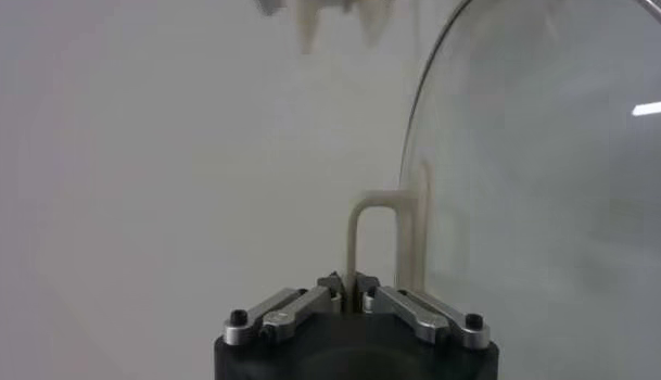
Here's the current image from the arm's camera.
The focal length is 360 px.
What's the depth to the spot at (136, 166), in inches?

19.6

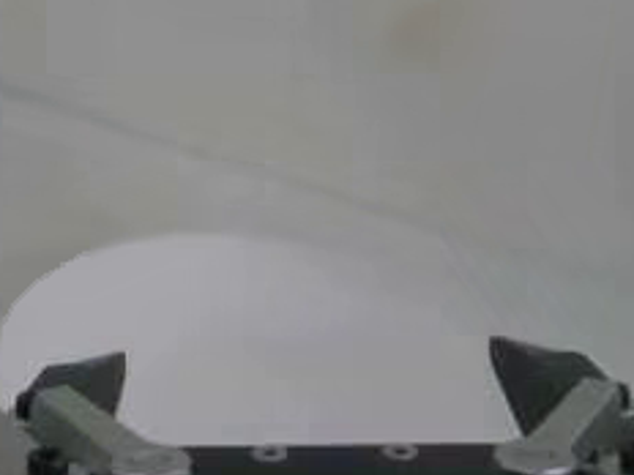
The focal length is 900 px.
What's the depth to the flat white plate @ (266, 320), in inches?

17.3

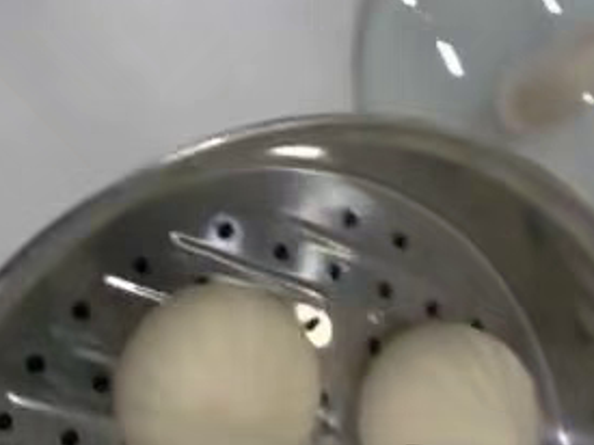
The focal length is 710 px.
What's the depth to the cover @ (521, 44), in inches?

20.8

